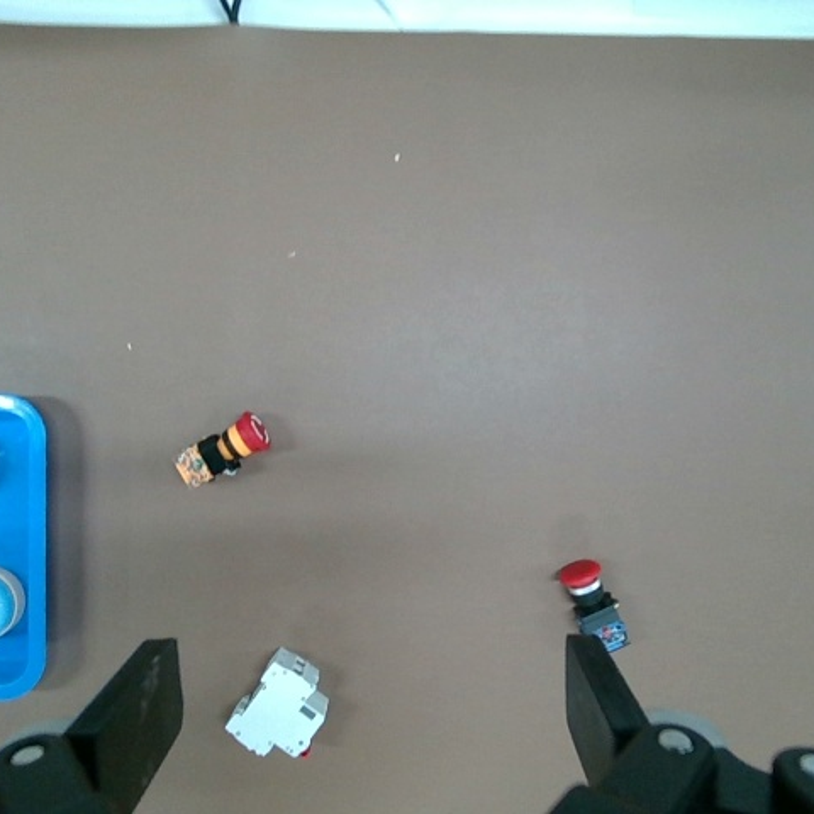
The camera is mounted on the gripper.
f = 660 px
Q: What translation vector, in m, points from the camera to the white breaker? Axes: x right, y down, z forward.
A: [-0.115, 0.262, 0.563]
